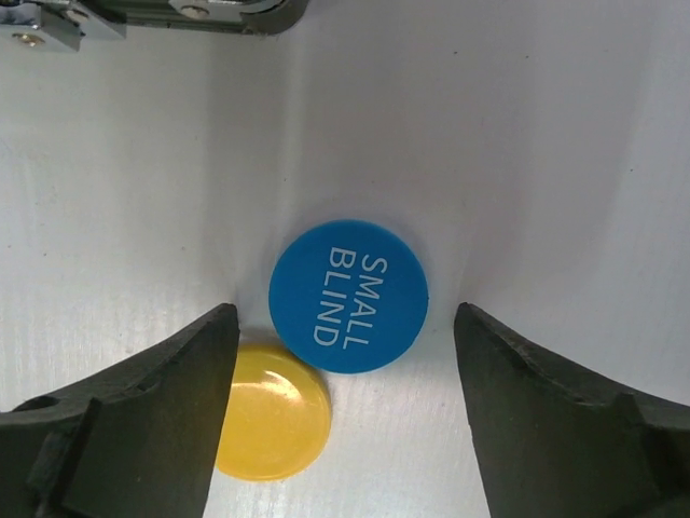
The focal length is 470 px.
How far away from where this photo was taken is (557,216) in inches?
5.64

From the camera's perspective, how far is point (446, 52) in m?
0.133

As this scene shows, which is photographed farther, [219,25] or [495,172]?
[495,172]

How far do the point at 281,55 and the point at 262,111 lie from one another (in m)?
0.017

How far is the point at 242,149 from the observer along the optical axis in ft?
0.463

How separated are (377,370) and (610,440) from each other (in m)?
0.100

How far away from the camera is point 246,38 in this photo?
0.439ft

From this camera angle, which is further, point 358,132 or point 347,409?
point 347,409

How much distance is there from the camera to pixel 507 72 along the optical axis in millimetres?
134

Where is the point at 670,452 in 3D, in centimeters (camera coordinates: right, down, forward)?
(3.6, 2.1, 5.0)

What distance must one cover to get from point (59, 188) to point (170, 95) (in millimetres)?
46

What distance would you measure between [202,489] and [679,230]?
0.517 feet

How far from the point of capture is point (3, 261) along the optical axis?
15.1 centimetres

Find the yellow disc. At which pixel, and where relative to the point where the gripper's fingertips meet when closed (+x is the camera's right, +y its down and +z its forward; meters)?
(274,414), offset (-0.024, 0.036, 0.007)

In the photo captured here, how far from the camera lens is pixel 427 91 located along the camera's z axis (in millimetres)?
136

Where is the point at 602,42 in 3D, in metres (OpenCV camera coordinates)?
(0.074, -0.062, 0.131)

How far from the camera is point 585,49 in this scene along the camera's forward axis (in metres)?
0.132
